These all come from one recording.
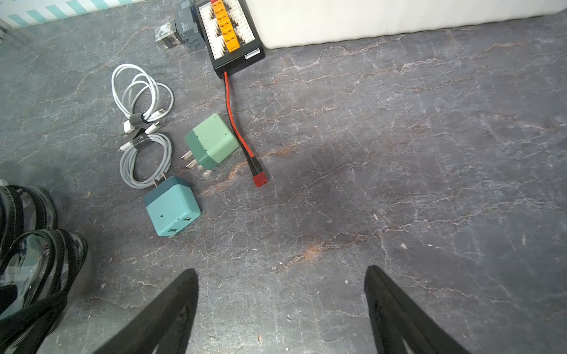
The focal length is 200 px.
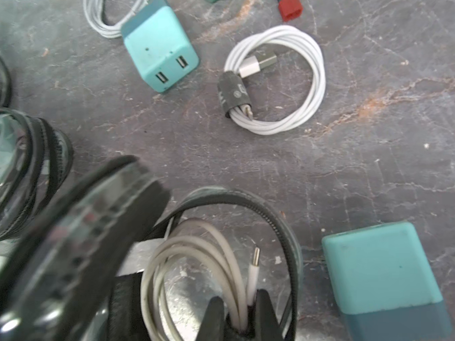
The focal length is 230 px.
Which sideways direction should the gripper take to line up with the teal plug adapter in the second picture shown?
left
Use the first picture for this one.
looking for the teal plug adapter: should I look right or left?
left
